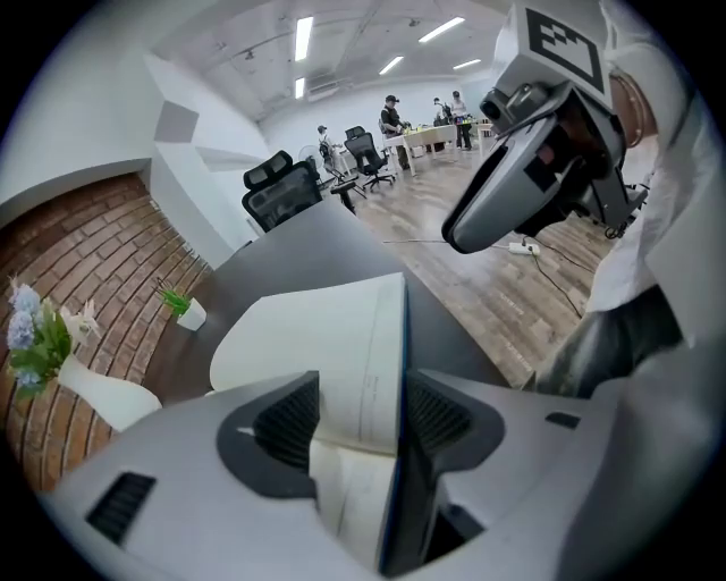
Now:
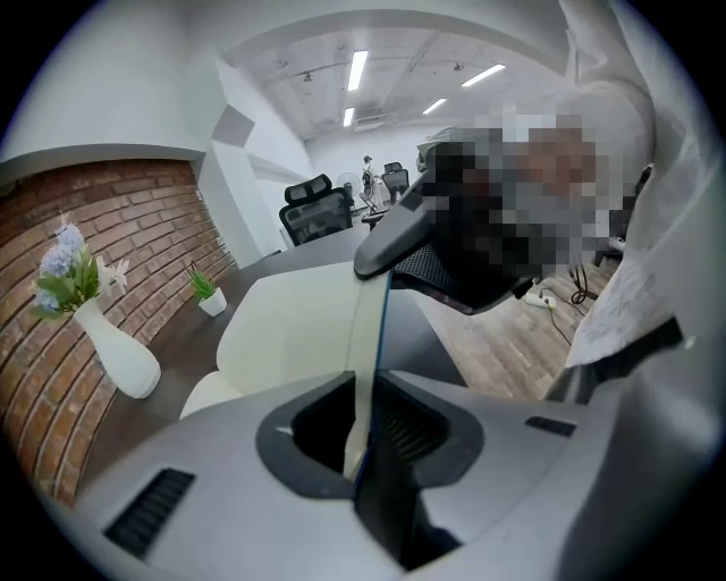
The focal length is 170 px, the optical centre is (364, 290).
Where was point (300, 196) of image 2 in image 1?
[260, 179]
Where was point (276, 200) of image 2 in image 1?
[236, 189]
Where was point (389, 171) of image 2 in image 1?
[352, 137]
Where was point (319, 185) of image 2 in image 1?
[279, 163]
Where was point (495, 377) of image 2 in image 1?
[490, 328]
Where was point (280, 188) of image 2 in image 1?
[238, 176]
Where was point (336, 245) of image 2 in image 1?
[310, 225]
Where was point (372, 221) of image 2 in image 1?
[343, 191]
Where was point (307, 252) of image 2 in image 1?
[281, 237]
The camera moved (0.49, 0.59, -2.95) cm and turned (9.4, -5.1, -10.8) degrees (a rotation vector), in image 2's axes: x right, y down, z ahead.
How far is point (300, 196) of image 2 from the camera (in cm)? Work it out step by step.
Same point in image 1: (260, 179)
Lens distortion: too large to triangulate
Depth ≈ 114.0 cm
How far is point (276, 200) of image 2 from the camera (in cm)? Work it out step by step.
Same point in image 1: (236, 189)
Lens distortion: too large to triangulate
Depth ≈ 191.6 cm
